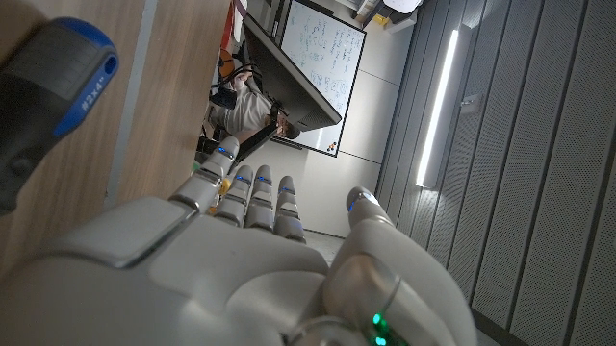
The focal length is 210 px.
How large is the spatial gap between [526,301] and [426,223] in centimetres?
70.6

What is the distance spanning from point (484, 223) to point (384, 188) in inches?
41.19

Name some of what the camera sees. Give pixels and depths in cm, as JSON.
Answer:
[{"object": "long strip light", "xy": [438, 96], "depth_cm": 173.4}]

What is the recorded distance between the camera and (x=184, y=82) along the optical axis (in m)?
0.329

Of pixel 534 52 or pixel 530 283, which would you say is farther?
pixel 534 52

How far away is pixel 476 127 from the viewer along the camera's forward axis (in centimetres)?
150.8

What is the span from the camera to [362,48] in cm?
211.8

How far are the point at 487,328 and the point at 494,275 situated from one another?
0.876 ft

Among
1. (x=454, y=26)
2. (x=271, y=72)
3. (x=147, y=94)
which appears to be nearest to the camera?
(x=147, y=94)

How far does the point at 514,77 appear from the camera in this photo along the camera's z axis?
134.8 centimetres

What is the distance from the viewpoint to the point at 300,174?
7.291ft

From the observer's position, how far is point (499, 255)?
1210 millimetres

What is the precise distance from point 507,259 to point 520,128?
0.707 metres

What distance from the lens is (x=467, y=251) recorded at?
1379mm

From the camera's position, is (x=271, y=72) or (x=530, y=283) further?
(x=530, y=283)

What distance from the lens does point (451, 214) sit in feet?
5.043

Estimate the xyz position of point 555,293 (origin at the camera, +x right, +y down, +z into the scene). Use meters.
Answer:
(1.144, 0.485, 0.970)

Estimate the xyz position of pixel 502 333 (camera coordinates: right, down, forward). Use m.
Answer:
(1.037, 0.747, 1.112)
